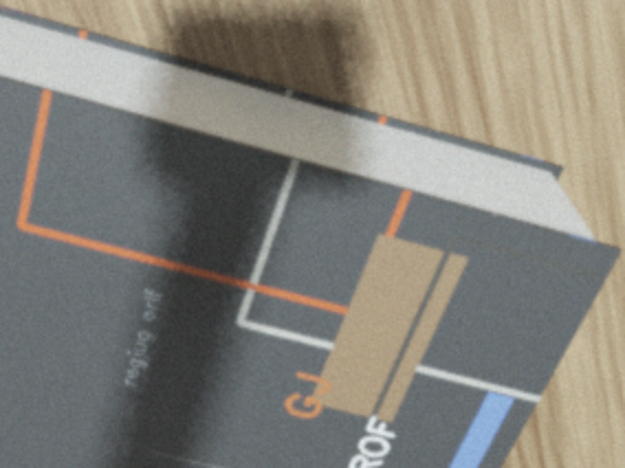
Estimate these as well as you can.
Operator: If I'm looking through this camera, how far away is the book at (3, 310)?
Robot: The estimated depth of the book at (3, 310) from the camera is 15.0 centimetres.
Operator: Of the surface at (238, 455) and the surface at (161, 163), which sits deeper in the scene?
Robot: Measured from the camera, the farther of the surface at (238, 455) and the surface at (161, 163) is the surface at (238, 455).
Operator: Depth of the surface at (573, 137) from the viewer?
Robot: The z-distance from the camera to the surface at (573, 137) is 17.8 centimetres.
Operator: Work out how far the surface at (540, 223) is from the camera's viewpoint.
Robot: The surface at (540, 223) appears at a camera distance of 15.5 centimetres.
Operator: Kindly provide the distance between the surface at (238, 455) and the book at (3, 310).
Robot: The book at (3, 310) lies at a distance from the surface at (238, 455) of about 4.8 centimetres.
